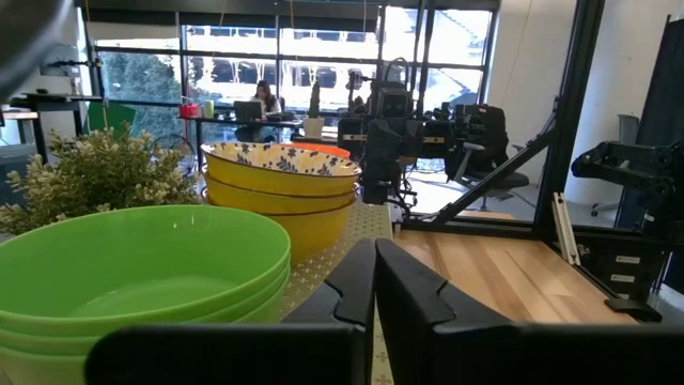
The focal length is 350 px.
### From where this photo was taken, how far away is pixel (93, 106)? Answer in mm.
Pixel (93, 106) sits about 4035 millimetres away.

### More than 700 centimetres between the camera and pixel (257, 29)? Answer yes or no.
no

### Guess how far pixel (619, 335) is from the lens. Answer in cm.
Pixel (619, 335) sits about 3.5 centimetres away.

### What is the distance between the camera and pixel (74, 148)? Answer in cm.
Close to 31.6 centimetres.

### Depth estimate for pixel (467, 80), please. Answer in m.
4.055 metres from the camera.

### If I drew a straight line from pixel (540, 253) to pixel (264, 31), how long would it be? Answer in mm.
Estimated: 4581 millimetres.

